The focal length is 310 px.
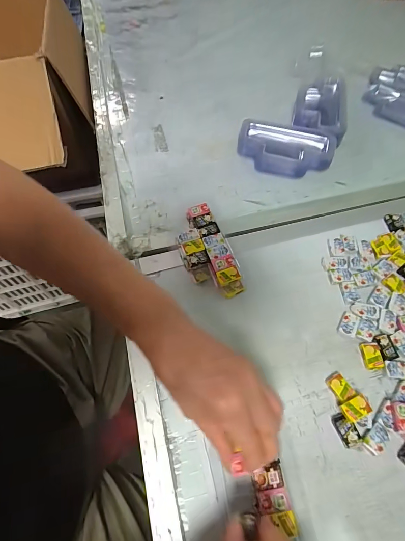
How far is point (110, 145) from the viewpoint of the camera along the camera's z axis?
0.501 metres

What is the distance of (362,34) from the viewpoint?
2.720 ft

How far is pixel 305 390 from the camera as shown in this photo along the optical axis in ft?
1.020

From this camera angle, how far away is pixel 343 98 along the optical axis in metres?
0.524

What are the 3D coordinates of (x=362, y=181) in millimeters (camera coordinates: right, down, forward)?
(238, -133, 455)

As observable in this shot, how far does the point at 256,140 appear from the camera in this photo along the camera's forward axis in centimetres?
46.4

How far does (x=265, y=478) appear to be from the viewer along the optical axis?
0.875ft

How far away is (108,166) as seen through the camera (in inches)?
18.68

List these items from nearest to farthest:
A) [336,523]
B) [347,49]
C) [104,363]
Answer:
[336,523], [104,363], [347,49]

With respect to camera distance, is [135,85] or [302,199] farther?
[135,85]

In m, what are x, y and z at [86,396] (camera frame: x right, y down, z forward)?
(-0.155, 0.167, 0.409)

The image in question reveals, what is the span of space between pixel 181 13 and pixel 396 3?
55.2cm

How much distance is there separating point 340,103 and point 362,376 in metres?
0.442

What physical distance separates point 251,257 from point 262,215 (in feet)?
0.233

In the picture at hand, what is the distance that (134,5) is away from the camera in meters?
0.767

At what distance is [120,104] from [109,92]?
3.8 centimetres

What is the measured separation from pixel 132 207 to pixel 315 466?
370mm

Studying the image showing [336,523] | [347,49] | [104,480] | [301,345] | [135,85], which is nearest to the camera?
[336,523]

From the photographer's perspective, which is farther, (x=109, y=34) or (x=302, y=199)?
(x=109, y=34)

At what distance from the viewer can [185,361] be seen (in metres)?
0.225

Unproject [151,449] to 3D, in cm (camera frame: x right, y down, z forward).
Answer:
(-4.7, 16.7, 28.6)

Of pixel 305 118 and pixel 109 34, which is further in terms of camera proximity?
pixel 109 34

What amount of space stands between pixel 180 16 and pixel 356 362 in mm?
860
